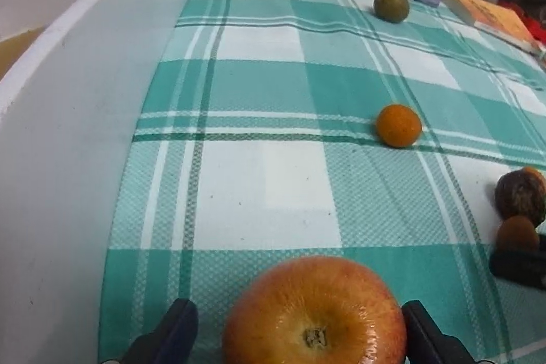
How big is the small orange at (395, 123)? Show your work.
Real span ≈ 3.0 cm
Opposite edges: (379, 113), (417, 138)
Span in pixels = sqrt((417 - 379)^2 + (138 - 113)^2) = 45 px
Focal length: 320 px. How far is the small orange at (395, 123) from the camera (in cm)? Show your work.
Depth = focal length * real span / span in pixels = 320 * 3.0 / 45 = 21.3 cm
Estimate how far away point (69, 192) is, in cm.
10.1
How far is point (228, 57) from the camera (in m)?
0.246
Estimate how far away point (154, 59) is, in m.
0.216
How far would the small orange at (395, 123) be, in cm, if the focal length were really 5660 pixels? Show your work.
Depth = focal length * real span / span in pixels = 5660 * 3.0 / 45 = 377.3 cm
